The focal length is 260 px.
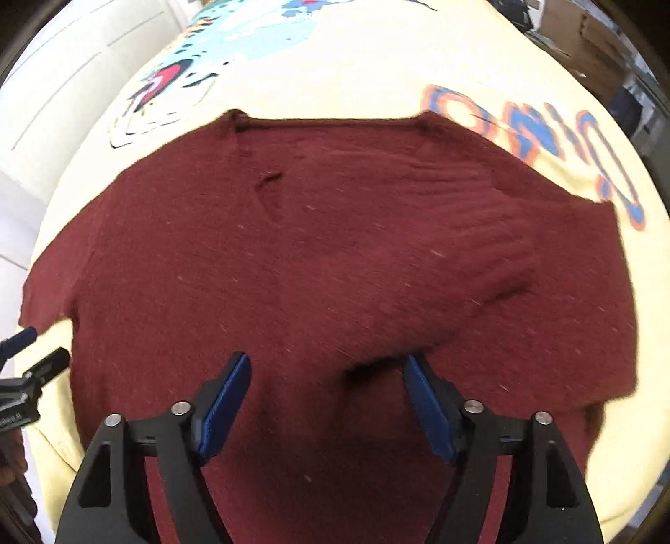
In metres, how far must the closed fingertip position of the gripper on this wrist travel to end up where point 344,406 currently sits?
0.03

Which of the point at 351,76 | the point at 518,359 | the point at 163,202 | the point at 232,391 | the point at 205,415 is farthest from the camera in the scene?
the point at 351,76

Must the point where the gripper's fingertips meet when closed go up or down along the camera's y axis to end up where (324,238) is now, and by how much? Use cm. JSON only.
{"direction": "up", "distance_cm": 6.2}

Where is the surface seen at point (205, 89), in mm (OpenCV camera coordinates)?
(-185, -290, 270)

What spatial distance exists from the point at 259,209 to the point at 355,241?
7.9 centimetres

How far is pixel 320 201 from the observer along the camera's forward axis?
0.15 m

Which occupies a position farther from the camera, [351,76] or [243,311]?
[351,76]

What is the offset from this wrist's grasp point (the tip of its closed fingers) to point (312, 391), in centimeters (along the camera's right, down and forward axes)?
(-1.1, 2.3, 0.7)

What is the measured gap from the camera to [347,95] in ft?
0.70

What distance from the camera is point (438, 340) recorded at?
0.13 meters

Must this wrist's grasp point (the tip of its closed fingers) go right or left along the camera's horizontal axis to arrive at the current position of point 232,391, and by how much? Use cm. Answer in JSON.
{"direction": "left", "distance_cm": 4.0}

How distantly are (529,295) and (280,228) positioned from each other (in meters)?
0.17

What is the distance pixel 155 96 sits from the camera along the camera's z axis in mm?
313

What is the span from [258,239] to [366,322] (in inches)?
3.69

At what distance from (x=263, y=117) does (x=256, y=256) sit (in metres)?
0.16

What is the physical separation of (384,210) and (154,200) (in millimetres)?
207

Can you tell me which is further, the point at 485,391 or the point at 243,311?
the point at 243,311

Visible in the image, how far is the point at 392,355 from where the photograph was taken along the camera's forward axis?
0.12m

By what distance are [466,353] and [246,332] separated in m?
0.13

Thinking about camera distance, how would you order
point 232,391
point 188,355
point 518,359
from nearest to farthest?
point 232,391, point 518,359, point 188,355

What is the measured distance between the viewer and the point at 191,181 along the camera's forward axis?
0.623 feet

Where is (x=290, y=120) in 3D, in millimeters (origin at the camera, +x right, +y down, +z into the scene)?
(-34, -144, 193)

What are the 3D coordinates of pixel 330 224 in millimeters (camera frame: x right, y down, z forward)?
(1, -34, 145)

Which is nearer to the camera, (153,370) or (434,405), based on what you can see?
(434,405)

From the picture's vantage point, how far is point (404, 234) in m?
0.13

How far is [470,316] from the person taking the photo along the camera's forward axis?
0.428 feet

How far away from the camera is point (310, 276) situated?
5.55 inches
